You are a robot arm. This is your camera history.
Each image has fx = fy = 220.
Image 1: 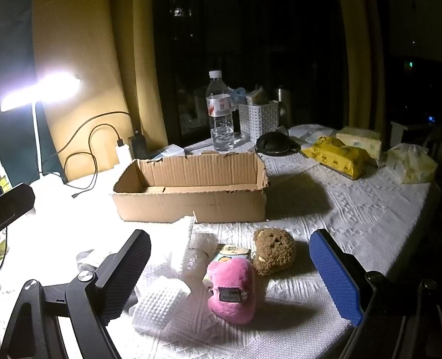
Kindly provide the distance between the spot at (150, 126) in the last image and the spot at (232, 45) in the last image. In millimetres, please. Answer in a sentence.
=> The distance from the spot at (150, 126) in the last image to the spot at (232, 45) in the last image is 388mm.
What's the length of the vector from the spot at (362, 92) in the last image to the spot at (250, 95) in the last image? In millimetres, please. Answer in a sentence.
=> Going straight from the spot at (362, 92) in the last image to the spot at (250, 95) in the last image covers 539mm.
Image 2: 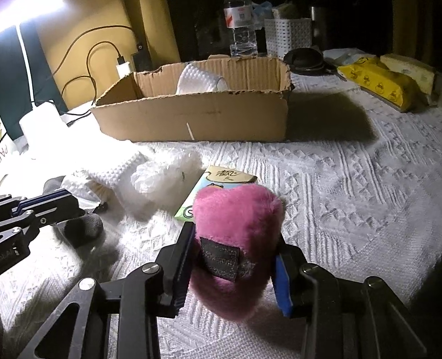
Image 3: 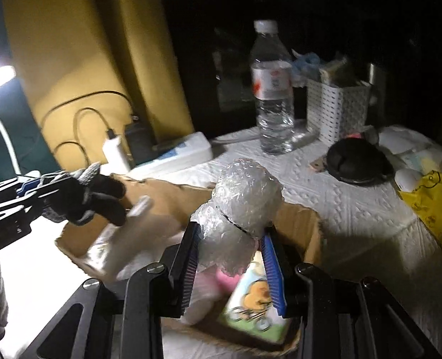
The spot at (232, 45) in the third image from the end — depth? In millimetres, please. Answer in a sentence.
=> The spot at (232, 45) in the third image from the end sits 637mm from the camera.
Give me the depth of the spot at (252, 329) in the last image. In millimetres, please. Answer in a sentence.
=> The spot at (252, 329) in the last image appears at a camera distance of 118mm.
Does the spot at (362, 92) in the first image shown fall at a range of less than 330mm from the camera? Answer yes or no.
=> No
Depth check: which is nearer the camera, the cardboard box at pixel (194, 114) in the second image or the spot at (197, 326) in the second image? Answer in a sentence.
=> Weighing the cardboard box at pixel (194, 114) in the second image against the spot at (197, 326) in the second image for camera distance, the nearer is the spot at (197, 326) in the second image.
